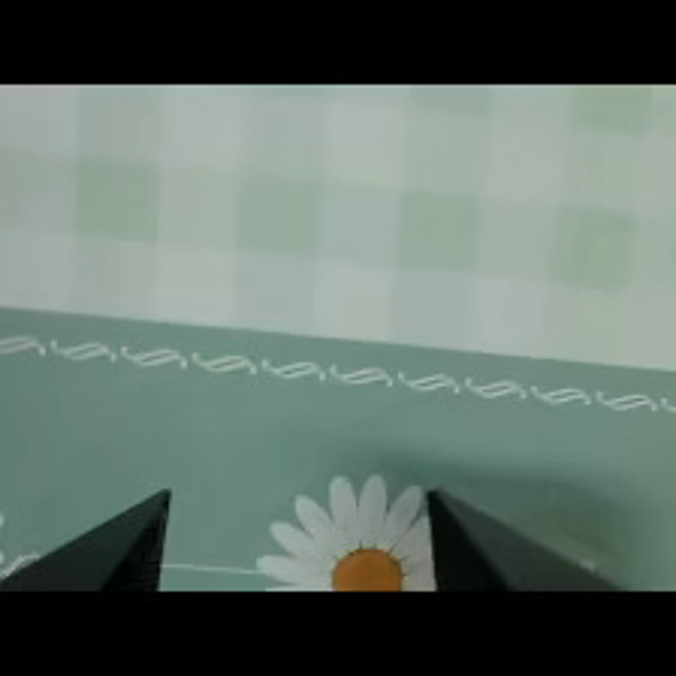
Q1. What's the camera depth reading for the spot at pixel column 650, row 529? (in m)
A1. 0.380 metres.

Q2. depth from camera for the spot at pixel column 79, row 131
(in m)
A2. 0.340 metres.

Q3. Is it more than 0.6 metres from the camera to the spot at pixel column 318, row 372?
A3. No.

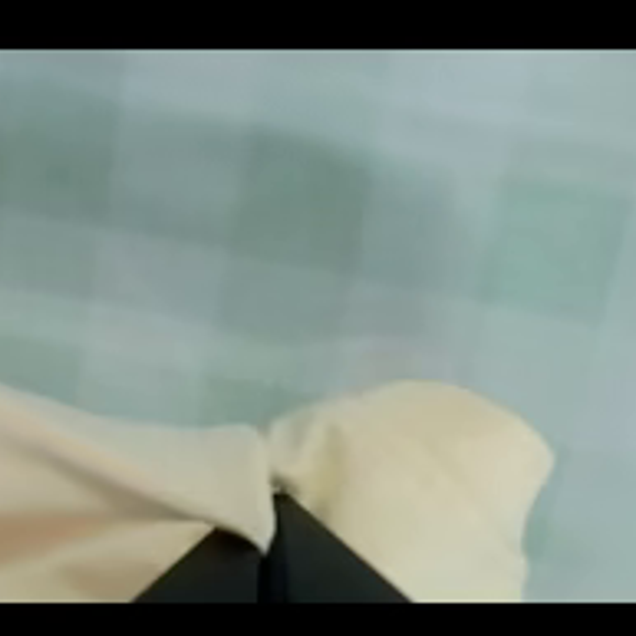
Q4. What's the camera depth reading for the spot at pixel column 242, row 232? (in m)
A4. 0.241 metres.

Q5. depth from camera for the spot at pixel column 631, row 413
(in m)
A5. 0.249 metres.

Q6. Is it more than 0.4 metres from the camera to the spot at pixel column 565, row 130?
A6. No.

